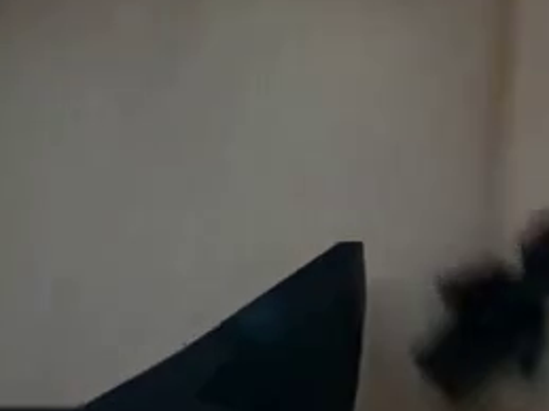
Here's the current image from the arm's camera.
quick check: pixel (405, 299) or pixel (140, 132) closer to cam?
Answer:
pixel (405, 299)
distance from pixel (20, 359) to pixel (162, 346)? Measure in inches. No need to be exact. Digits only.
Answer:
1
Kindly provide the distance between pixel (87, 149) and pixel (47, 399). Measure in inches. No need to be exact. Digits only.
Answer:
2
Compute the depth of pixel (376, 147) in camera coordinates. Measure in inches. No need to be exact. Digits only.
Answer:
5
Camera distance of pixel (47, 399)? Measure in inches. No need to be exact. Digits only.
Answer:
5
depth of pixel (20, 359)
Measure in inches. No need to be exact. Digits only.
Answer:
5
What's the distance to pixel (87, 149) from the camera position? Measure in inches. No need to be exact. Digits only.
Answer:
6
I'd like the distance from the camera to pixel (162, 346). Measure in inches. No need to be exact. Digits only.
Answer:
5
